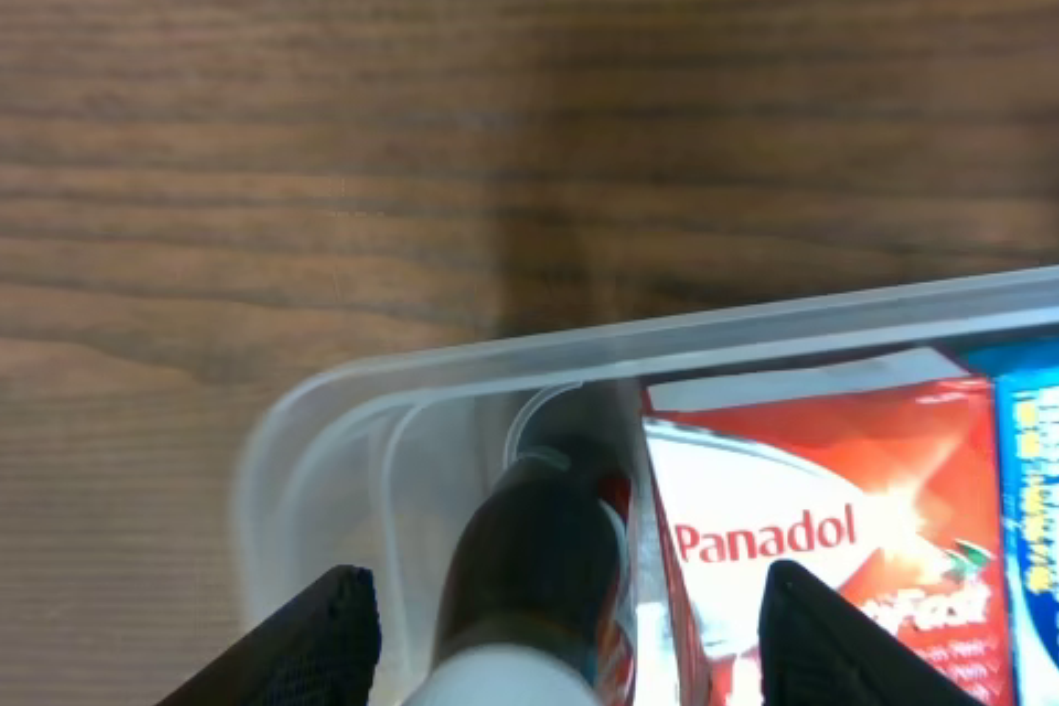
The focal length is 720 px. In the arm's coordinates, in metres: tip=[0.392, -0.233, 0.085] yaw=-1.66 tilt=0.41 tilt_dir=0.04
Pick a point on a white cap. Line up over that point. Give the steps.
White cap: at (504, 696)
Going straight down, the gripper lands at: (544, 601)
Gap right in the image ≈ -0.004 m
Gap up in the image ≈ -0.004 m
Image right, in the arm's axes = (cos(yaw), sin(yaw)) = (cos(-1.66), sin(-1.66)) = (-0.089, -0.996)
Image up, in the arm's axes = (-sin(yaw), cos(yaw)) = (0.996, -0.089)
Move = gap right · image right + gap up · image up = -0.004 · (-0.089, -0.996) + (-0.004) · (0.996, -0.089) = (-0.004, 0.004) m
Goal = tip + move = (0.392, -0.233) + (-0.004, 0.004) = (0.388, -0.229) m
Length of the move = √((-0.004)² + 0.004²) = 0.006 m
Lined up to begin with (within 0.02 m)? 0.006 < 0.02, so yes
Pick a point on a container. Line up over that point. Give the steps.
Container: at (380, 446)
Going straight down, the gripper lands at: (544, 601)
Gap right in the image ≈ -0.050 m
Gap up in the image ≈ 0.003 m
Image right, in the arm's axes = (cos(yaw), sin(yaw)) = (cos(-1.66), sin(-1.66)) = (-0.089, -0.996)
Image up, in the arm's axes = (-sin(yaw), cos(yaw)) = (0.996, -0.089)
Move = gap right · image right + gap up · image up = -0.050 · (-0.089, -0.996) + 0.003 · (0.996, -0.089) = (0.007, 0.050) m
Goal = tip + move = (0.392, -0.233) + (0.007, 0.050) = (0.399, -0.183) m
Length of the move = √(0.007² + 0.050²) = 0.050 m
Lined up to begin with (within 0.02 m)? 0.050 ≥ 0.02, so no
